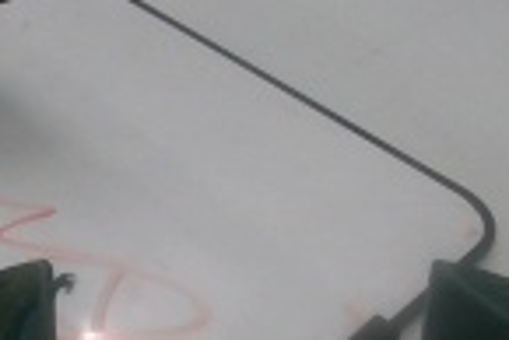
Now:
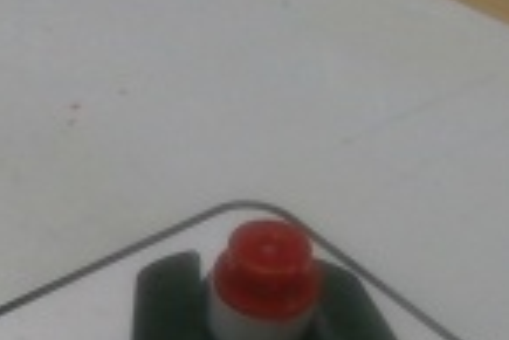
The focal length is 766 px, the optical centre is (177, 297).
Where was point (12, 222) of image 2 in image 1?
out of view
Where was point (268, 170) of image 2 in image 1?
out of view
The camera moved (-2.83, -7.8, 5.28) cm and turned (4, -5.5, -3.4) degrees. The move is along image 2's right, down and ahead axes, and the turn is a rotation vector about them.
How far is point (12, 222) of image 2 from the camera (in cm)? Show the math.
Match in image 1: out of view, so can't triangulate
Estimated depth ≈ 26.6 cm
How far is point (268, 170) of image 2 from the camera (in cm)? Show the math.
Match in image 1: out of view, so can't triangulate
Estimated depth ≈ 29.5 cm
